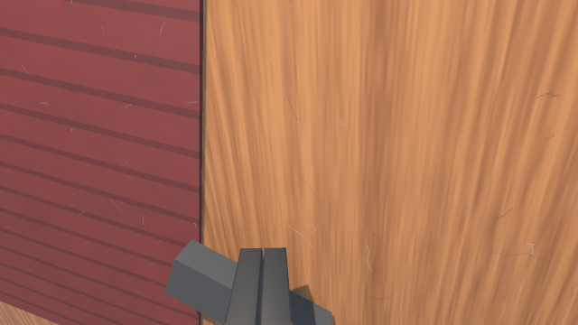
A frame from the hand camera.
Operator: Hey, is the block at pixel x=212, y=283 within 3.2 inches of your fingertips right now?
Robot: yep
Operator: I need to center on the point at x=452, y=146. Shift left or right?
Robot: Right for the point at x=452, y=146.
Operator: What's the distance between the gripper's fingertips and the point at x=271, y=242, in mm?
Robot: About 19 millimetres.
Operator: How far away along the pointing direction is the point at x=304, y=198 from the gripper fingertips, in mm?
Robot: The point at x=304, y=198: 19 millimetres.
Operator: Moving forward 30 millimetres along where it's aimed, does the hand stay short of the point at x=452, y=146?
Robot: nope
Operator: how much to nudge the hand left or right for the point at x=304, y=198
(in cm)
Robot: Around 1.9 centimetres right.
